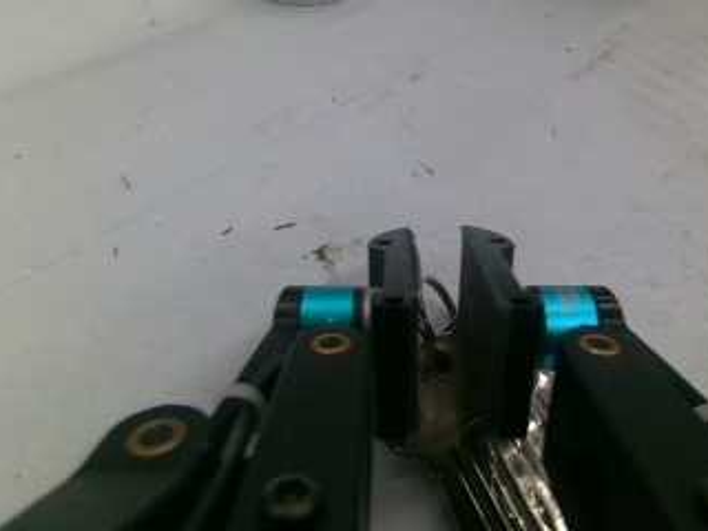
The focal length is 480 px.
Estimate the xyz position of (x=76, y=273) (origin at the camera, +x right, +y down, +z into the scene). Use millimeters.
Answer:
(-66, 2, 120)

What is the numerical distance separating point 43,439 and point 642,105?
0.19 meters

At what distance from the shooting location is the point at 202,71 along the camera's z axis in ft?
0.52

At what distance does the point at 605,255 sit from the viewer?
0.13 metres

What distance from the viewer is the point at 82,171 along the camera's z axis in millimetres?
136

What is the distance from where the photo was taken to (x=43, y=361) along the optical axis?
4.26 inches

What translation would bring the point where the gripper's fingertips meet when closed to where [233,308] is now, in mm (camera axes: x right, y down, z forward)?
(-47, 3, 3)

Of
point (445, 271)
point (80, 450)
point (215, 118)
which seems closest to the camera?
point (80, 450)

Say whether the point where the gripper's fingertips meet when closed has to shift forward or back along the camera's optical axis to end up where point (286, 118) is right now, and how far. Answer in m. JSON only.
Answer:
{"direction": "forward", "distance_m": 0.036}

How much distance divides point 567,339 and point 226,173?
0.10 m

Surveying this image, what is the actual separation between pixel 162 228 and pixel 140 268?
0.040 feet

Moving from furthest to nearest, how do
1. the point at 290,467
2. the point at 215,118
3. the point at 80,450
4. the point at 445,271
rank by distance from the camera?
the point at 215,118 → the point at 445,271 → the point at 80,450 → the point at 290,467

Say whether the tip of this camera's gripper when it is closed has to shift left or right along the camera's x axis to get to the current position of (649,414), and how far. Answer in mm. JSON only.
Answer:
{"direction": "right", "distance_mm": 16}

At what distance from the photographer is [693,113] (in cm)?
15.7

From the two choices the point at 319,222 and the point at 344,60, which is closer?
the point at 319,222

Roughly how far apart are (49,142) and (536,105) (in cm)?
14.8

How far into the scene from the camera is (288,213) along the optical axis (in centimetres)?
13.0

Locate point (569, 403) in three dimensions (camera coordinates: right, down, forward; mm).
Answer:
(31, 20, 66)

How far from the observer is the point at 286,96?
0.15 meters

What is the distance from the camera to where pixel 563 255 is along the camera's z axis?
12.5 centimetres

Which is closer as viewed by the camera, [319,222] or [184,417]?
[184,417]

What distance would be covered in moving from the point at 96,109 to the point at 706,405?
164 mm

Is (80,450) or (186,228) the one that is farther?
(186,228)

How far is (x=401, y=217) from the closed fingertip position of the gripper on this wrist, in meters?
0.03

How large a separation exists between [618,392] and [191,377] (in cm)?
8.4

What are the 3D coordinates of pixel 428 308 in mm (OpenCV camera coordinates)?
(16, 9, 103)

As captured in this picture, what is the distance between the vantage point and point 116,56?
6.34 inches
